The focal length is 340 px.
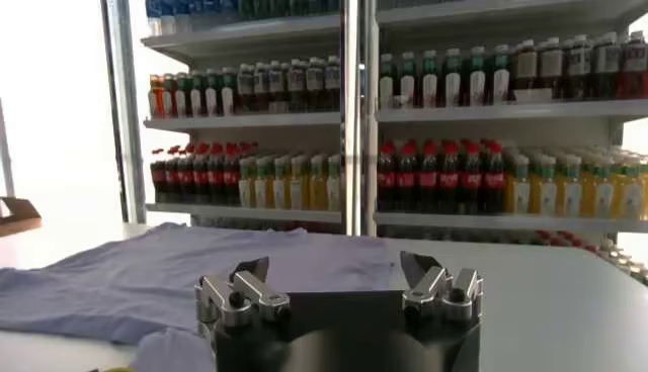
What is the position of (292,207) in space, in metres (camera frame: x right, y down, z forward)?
(-0.082, 0.041, 0.775)

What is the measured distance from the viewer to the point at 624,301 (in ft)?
1.08

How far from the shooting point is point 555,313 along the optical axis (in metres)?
0.31

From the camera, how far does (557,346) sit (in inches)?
10.87

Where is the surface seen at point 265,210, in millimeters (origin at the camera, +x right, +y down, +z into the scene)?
(-144, 48, 782)

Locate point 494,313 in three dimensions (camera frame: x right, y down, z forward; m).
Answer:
(0.158, 0.117, 0.316)

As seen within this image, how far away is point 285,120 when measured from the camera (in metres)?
0.76

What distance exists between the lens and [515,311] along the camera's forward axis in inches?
12.53

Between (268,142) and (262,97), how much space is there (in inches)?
5.65

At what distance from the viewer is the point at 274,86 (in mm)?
775

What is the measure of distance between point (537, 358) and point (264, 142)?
2.550ft

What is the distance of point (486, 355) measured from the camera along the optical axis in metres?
0.27

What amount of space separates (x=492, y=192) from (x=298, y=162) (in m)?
0.42

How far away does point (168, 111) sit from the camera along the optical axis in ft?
2.89

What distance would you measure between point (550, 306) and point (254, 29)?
0.76 metres

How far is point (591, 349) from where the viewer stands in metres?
0.27

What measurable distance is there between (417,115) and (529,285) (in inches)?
16.07
